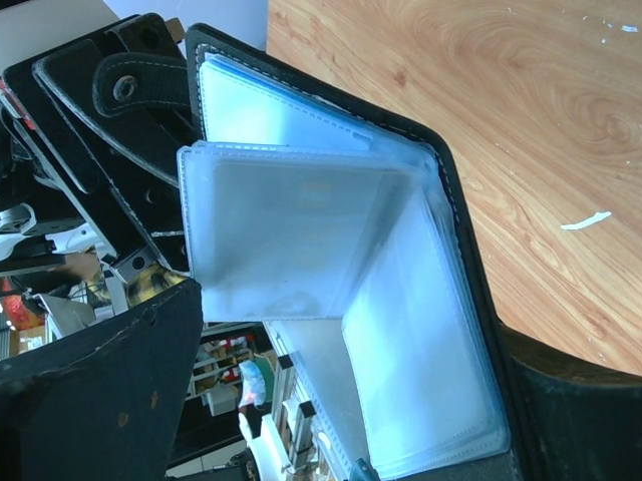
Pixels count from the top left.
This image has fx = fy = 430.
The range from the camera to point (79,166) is 17 centimetres.
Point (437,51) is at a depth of 34 centimetres.
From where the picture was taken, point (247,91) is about 12 centimetres away.
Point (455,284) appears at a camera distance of 9 centimetres.
